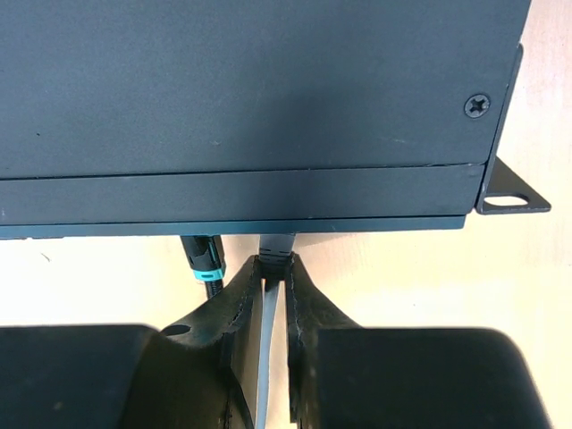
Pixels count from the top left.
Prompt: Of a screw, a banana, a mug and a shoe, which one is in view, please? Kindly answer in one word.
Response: Screw

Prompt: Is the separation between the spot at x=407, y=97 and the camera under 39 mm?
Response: No

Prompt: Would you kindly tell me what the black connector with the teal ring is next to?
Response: It is next to the grey cable held by the gripper.

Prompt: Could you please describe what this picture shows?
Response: A black gripper is closed around a grey cable at the edge of a dark metal rack-style unit, with a second, black cable beside it, all above a pale wooden surface.

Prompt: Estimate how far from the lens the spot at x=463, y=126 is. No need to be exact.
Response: 85 mm

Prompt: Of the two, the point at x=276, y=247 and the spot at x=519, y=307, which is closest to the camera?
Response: The point at x=276, y=247

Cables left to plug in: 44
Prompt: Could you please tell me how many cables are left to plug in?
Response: There are 44 cables left to plug in.

